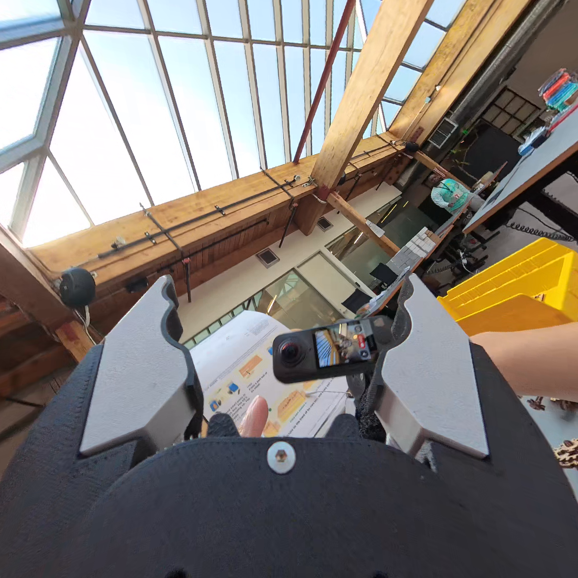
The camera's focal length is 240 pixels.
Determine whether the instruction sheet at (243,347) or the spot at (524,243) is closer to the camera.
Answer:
instruction sheet at (243,347)
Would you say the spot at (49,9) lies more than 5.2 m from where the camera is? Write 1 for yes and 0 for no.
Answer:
0
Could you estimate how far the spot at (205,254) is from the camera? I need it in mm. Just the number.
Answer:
4545
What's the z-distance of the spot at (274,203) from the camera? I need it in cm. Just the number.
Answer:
449.2
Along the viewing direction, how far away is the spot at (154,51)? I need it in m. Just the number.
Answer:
3.172
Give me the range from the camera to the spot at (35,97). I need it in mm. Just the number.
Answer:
2605
